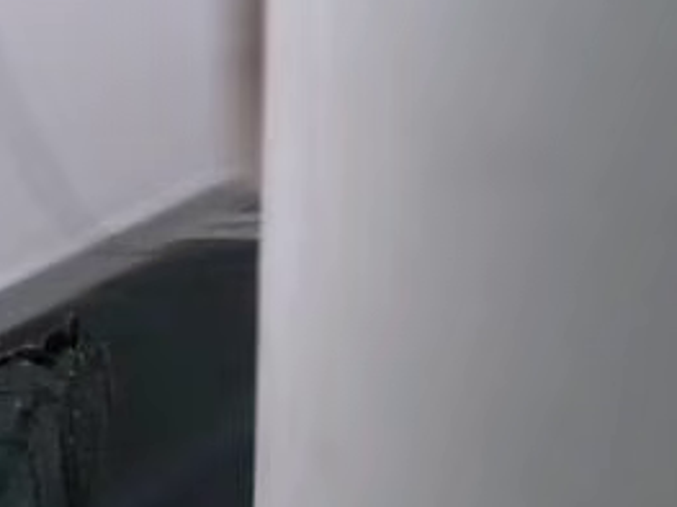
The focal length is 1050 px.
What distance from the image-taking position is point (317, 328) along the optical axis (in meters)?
0.06

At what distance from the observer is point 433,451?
0.06 m

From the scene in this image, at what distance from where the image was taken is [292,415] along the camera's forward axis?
61 mm

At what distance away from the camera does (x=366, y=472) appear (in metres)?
0.06

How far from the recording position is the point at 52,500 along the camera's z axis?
81 mm

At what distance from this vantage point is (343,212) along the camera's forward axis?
54mm

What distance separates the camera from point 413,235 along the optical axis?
0.05m
